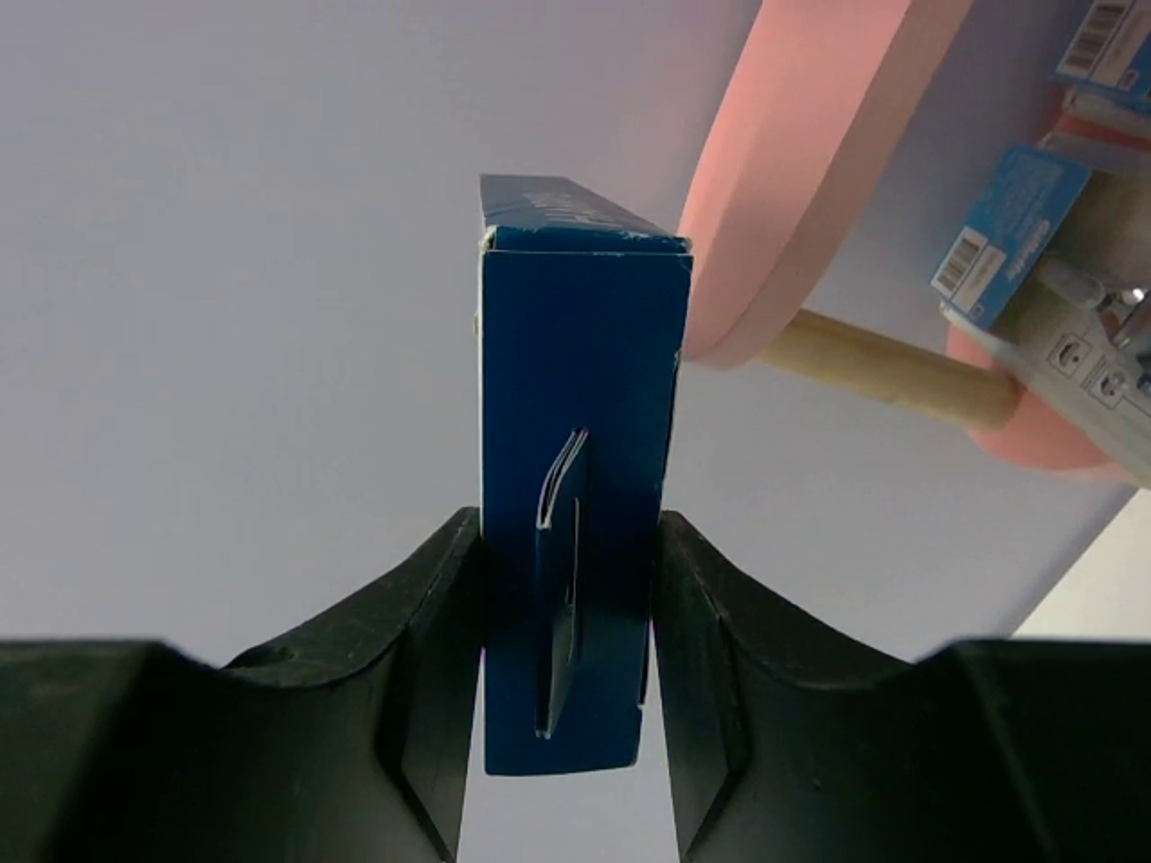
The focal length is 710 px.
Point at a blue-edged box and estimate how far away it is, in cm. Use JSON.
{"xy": [585, 283], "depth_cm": 11.1}
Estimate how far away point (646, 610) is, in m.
0.135
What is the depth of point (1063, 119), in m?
0.346
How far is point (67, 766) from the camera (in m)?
0.032
